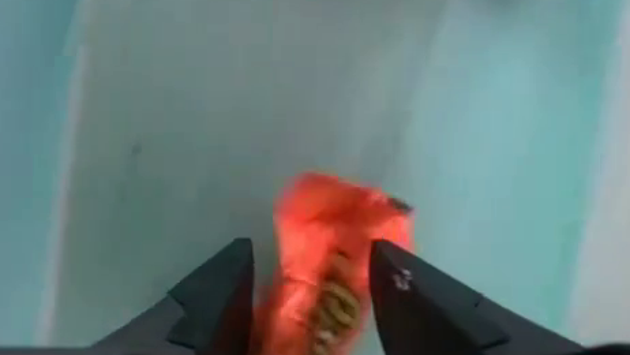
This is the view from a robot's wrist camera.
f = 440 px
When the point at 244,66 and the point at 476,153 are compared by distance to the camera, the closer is the point at 244,66.
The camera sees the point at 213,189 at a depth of 0.12 m.
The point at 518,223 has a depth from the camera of 0.16 m.
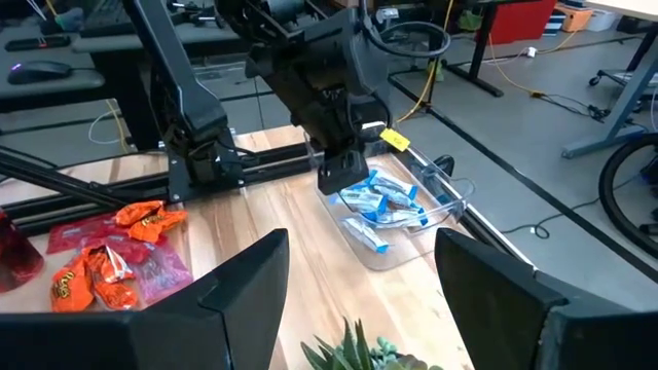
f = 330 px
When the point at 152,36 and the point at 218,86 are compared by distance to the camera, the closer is the point at 152,36.
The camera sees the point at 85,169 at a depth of 0.64 m.
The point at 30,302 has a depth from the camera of 0.42 m.
